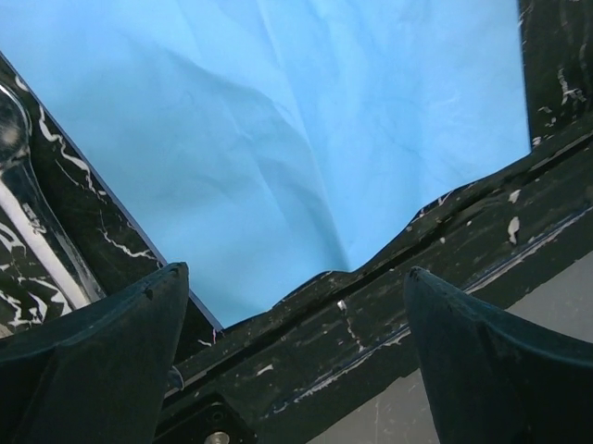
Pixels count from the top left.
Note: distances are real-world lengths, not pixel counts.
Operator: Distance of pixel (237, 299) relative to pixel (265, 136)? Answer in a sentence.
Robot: My estimate is 109 mm.
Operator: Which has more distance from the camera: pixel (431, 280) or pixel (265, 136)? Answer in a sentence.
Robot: Pixel (265, 136) is further away.
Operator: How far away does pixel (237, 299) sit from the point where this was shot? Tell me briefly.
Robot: Looks like 264 mm.
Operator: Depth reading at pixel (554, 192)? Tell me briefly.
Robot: Depth: 342 mm.
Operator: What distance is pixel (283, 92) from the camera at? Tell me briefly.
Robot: About 210 mm from the camera.
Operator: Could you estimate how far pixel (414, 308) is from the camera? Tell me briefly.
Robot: Looks like 133 mm.
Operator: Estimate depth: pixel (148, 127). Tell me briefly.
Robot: Close to 203 mm.
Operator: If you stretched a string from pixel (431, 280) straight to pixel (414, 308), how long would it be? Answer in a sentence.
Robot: I get 15 mm.
